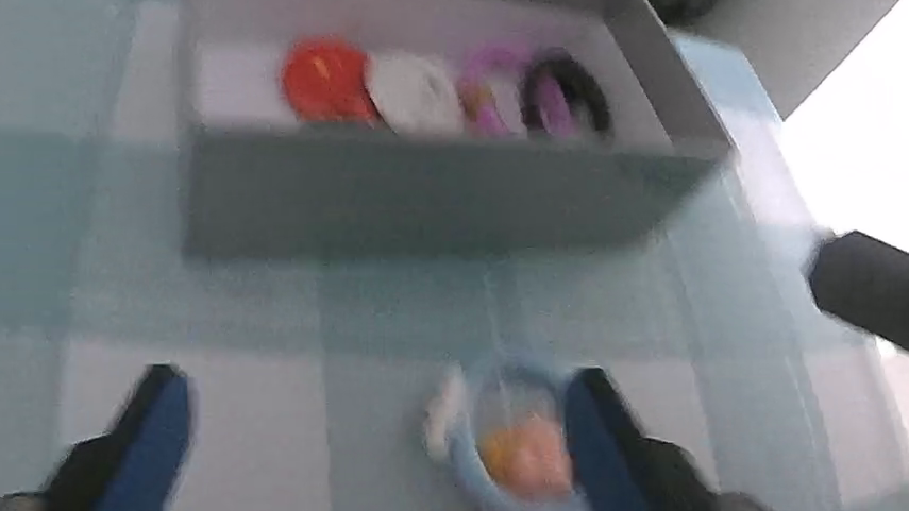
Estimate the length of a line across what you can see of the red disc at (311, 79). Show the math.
Real size ≈ 3.2 cm
Edges: (282, 79), (365, 79)
Size in the image = 365 − 282 = 83 px
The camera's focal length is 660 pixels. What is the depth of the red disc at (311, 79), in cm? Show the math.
Distance from the camera = focal length × real size ÷ size in the image = 660 × 3.2 ÷ 83 = 25.4 cm
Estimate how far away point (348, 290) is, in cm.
20.6
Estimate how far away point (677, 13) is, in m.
0.543
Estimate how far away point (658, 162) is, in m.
0.197
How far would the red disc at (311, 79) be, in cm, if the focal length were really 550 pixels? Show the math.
Distance from the camera = focal length × real size ÷ size in the image = 550 × 3.2 ÷ 83 = 21.2 cm
